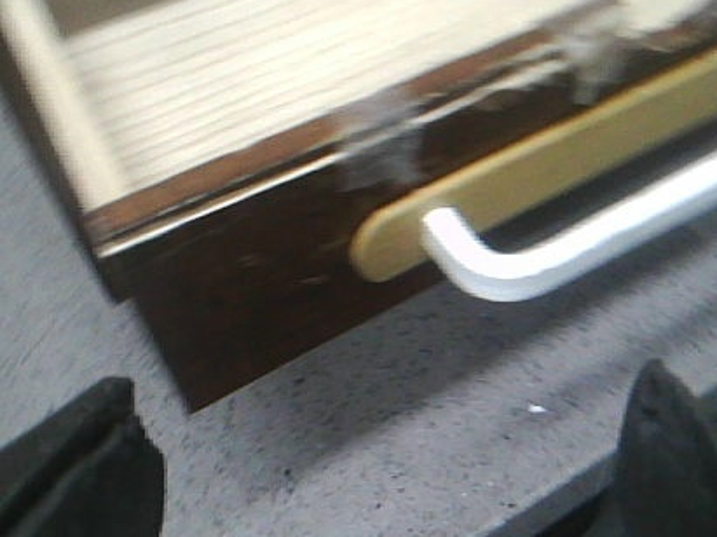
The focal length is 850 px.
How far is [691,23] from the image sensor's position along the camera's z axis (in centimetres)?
22.2

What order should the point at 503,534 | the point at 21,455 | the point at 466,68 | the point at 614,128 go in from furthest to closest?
the point at 503,534 > the point at 614,128 > the point at 466,68 > the point at 21,455

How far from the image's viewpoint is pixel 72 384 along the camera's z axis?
0.38 m

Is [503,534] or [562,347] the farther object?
[562,347]

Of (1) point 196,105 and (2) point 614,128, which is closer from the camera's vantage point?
(2) point 614,128

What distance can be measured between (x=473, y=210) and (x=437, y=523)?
149mm

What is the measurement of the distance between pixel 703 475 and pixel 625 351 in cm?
27.4

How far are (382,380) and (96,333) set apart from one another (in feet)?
0.44

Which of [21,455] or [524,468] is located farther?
[524,468]

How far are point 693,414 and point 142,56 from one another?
266 mm

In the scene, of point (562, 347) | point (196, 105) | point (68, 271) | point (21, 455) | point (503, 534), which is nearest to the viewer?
point (21, 455)

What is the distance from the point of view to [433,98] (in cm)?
19.2

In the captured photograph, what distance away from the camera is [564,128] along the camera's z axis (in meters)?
0.22

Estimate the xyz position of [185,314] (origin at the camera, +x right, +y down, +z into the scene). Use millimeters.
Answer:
(-41, 11, 204)

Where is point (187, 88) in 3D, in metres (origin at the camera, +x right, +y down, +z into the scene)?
(-0.060, -0.064, 0.304)

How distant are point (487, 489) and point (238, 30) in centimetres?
19.7

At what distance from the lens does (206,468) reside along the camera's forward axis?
0.35m

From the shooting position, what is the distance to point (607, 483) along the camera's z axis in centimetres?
35.1

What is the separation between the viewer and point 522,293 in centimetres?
20.8

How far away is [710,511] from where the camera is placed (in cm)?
9.0

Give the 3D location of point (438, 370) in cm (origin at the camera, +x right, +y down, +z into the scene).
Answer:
(3.4, 4.3, 36.1)

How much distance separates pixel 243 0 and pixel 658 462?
0.27 m

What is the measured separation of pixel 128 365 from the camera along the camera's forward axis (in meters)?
0.38
